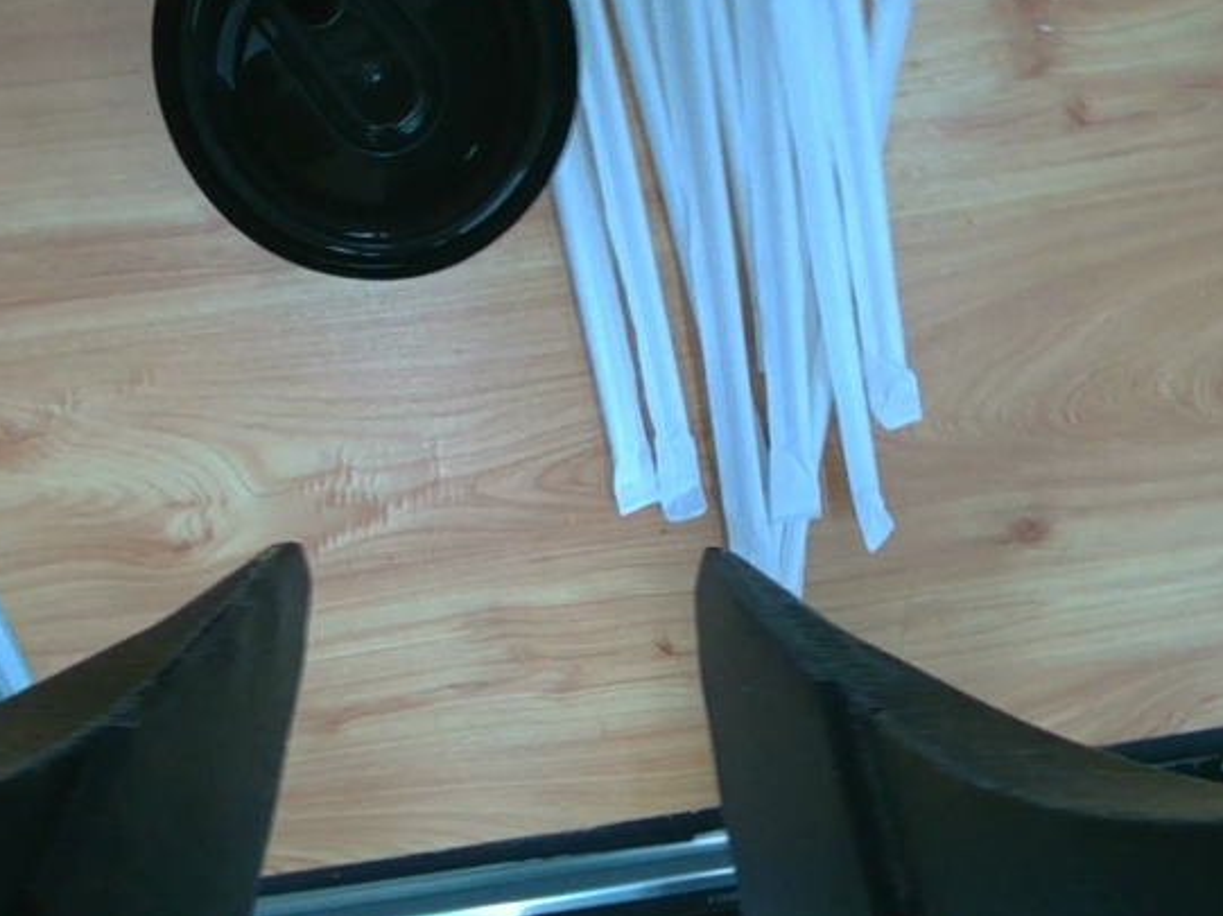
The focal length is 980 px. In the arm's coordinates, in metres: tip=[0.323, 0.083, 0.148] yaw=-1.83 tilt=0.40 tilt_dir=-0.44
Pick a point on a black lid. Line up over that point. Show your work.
Black lid: pixel (362, 23)
Going straight down, the gripper lands at: (468, 280)
Offset right in the picture ≈ -0.025 m
Offset up in the picture ≈ 0.069 m
Picture right, in the arm's axes = (cos(yaw), sin(yaw)) = (cos(-1.83), sin(-1.83)) = (-0.256, -0.967)
Picture up, in the arm's axes = (-sin(yaw), cos(yaw)) = (0.967, -0.256)
Move = offset right × picture right + offset up × picture up = -0.025 × (-0.256, -0.967) + 0.069 × (0.967, -0.256) = (0.073, 0.007) m
Target = tip + move = (0.323, 0.083) + (0.073, 0.007) = (0.396, 0.090) m
Distance to move = √(0.073² + 0.007²) = 0.073 m
Lined up already (within 0.02 m)? 0.073 ≥ 0.02, so no
